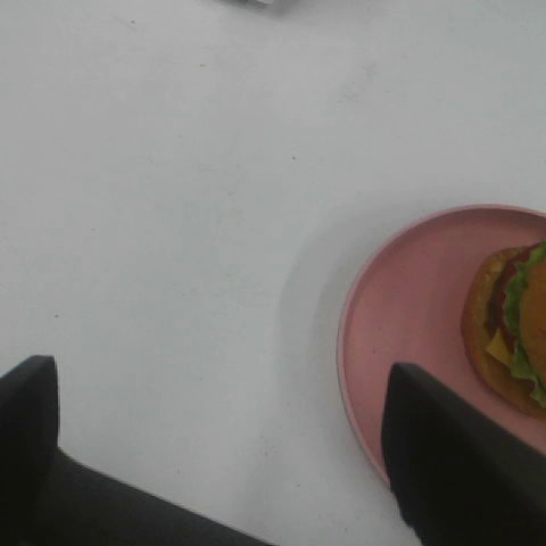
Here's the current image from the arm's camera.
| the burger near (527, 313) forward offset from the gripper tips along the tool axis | 15.4 cm |
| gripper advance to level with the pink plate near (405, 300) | 21.5 cm |
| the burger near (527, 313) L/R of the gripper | right |
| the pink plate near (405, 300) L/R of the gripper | right |
